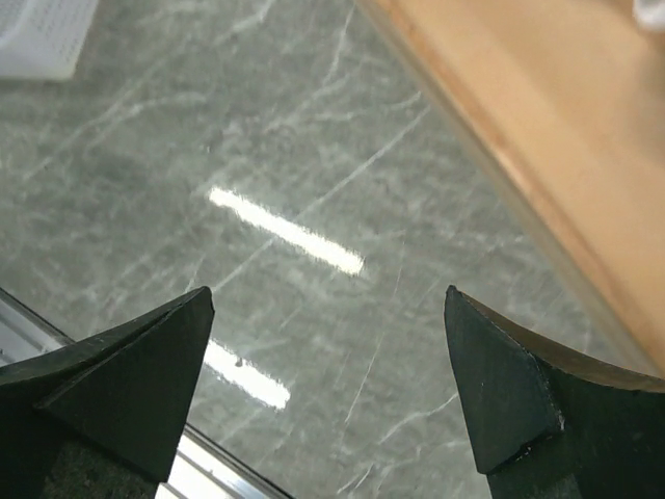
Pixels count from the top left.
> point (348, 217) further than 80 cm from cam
nope
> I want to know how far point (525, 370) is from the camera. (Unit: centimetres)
Point (525, 370) sits about 8.3 cm away.
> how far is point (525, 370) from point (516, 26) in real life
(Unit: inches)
Close to 18.7 in.
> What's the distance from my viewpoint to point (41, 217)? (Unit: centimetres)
Point (41, 217) sits about 48.6 cm away.
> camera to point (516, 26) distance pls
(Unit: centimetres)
It's roughly 44.3 cm from the lens.
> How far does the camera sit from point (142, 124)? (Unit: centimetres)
About 49.7 cm from the camera.
